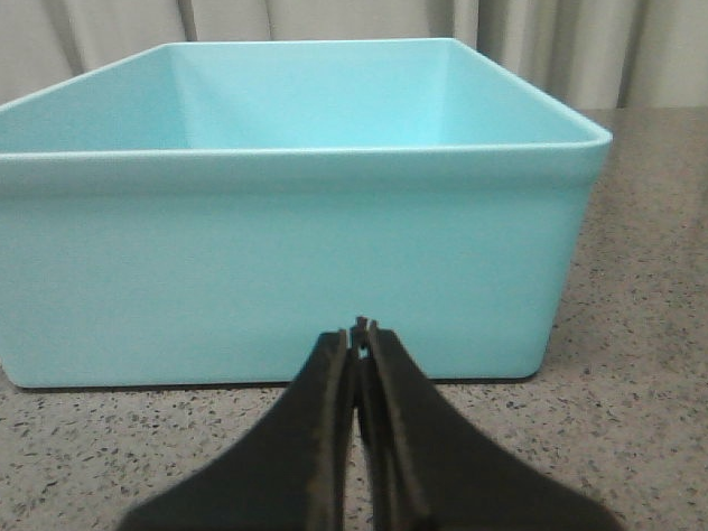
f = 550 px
viewer distance to the spot at pixel <57, 511> ... 18.1cm
the large light turquoise-blue rectangular box at pixel <287, 266> distance from viewpoint ... 19.6cm
3D distance between the spot at pixel <586, 195> and the large light turquoise-blue rectangular box at pixel <287, 266> ... 10.5cm
